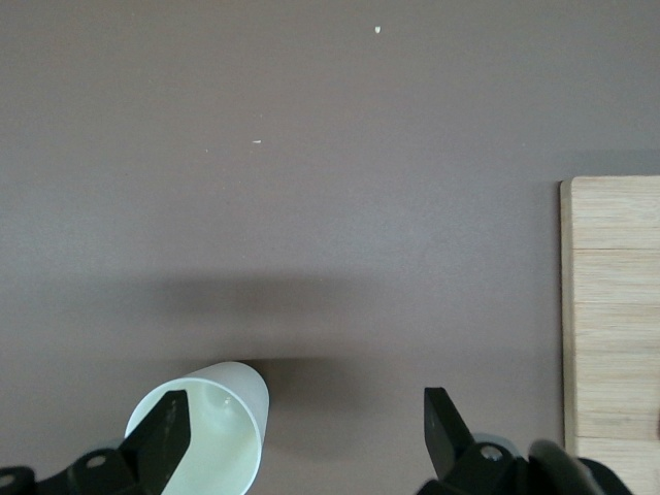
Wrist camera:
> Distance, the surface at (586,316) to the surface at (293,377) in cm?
21.1 centimetres
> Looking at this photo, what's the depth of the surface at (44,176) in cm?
30.5 centimetres
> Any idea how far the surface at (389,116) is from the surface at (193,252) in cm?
17.9 centimetres
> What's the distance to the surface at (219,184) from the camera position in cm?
30.1 centimetres
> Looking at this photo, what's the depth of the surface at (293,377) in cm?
29.4 centimetres
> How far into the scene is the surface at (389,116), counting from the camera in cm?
29.9 centimetres
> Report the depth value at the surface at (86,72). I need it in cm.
30.7 centimetres
